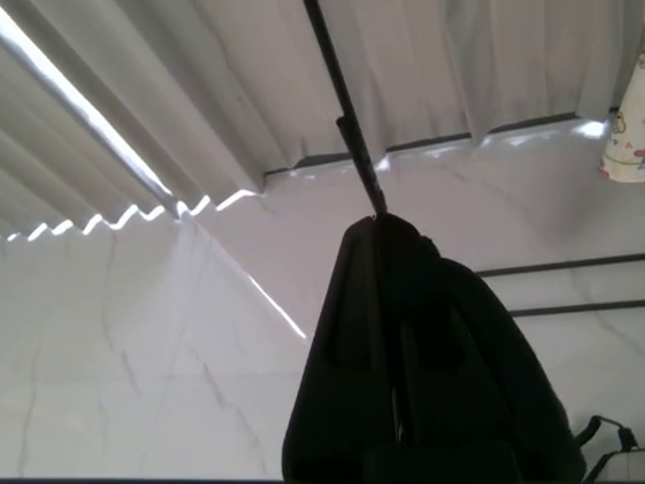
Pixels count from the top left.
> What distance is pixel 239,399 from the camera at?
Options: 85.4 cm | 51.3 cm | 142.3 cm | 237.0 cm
142.3 cm
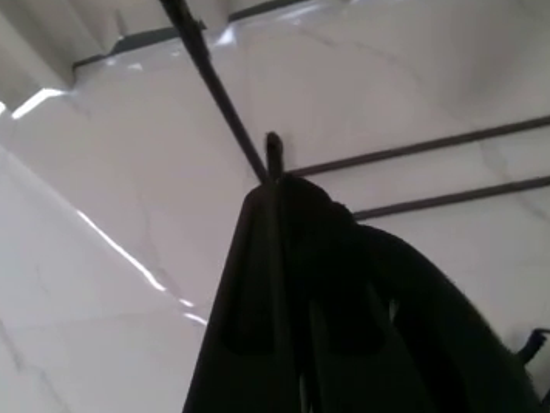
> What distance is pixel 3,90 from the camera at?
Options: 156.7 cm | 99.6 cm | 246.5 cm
156.7 cm
